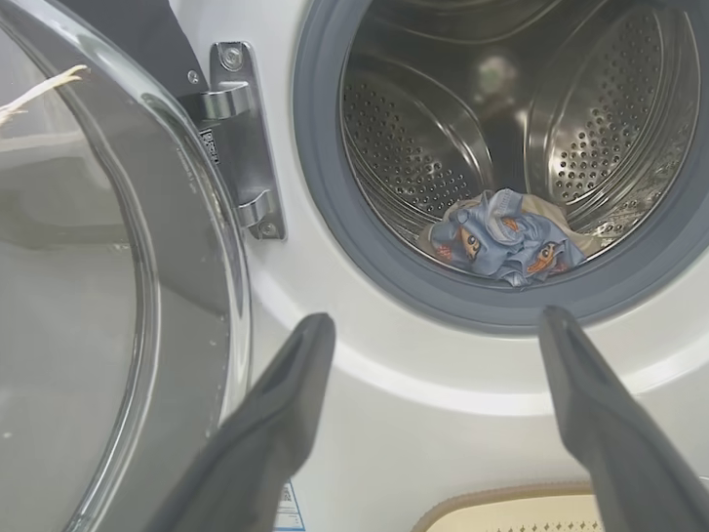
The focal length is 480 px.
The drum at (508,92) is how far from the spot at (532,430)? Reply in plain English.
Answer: Roughly 18.1 inches in a straight line.
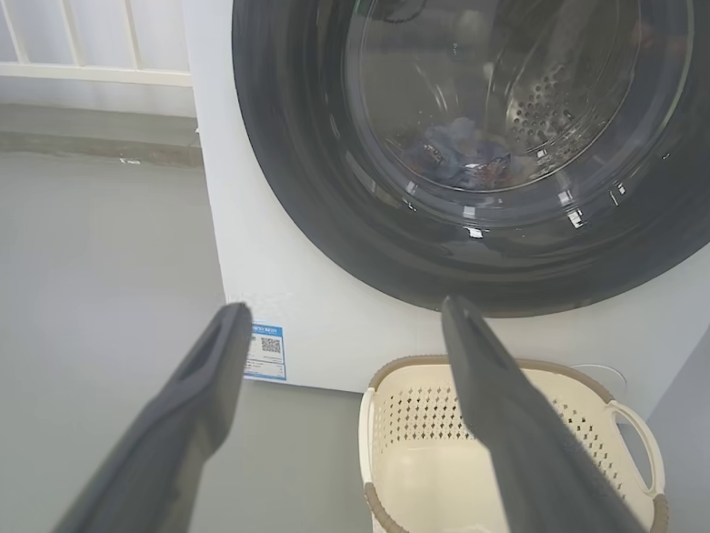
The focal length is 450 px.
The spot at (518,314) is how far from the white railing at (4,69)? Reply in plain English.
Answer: Roughly 62.6 inches in a straight line.
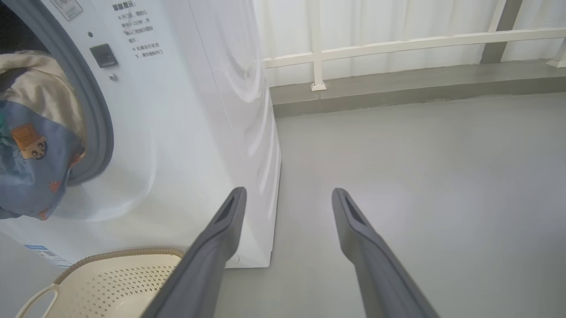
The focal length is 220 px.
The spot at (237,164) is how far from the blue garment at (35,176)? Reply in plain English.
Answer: Roughly 12.3 inches in a straight line.
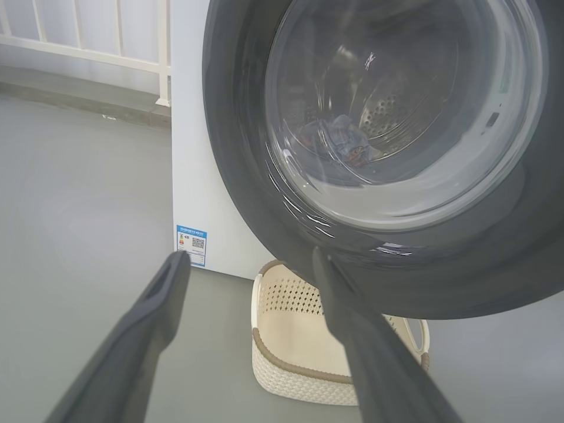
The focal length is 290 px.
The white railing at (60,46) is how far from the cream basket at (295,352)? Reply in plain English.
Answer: Roughly 59.3 inches in a straight line.
